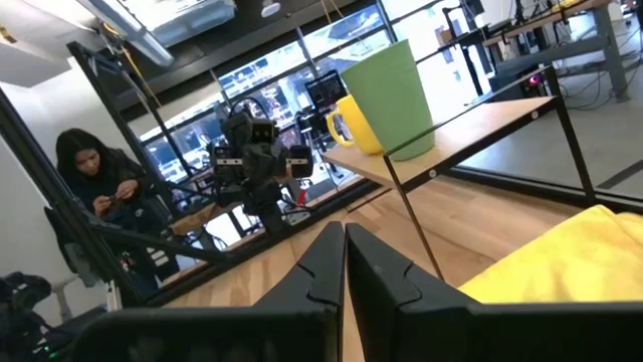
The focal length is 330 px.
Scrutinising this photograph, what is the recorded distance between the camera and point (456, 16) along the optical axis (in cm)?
355.8

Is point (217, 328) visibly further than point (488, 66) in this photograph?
No

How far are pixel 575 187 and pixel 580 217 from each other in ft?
0.302

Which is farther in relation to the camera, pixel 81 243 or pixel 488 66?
pixel 488 66

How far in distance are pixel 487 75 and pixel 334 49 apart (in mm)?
1776

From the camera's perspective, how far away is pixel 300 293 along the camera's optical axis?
61mm

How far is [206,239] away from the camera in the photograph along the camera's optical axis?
1.716 meters

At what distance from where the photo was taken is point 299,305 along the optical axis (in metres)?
0.057

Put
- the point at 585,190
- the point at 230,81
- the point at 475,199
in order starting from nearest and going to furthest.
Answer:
1. the point at 585,190
2. the point at 475,199
3. the point at 230,81

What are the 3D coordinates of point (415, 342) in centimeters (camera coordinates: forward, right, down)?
(5.5, 1.6, 2.7)

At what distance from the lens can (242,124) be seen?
61.9 cm

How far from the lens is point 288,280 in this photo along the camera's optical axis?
0.221 ft

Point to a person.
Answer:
(96,176)

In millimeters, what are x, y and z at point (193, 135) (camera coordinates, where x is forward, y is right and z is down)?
(3887, -1493, -523)

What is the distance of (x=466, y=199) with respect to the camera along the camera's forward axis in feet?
1.793

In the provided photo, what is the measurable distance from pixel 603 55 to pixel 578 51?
19.8cm

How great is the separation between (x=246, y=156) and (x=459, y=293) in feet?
1.848

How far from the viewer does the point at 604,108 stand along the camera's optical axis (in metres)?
2.743
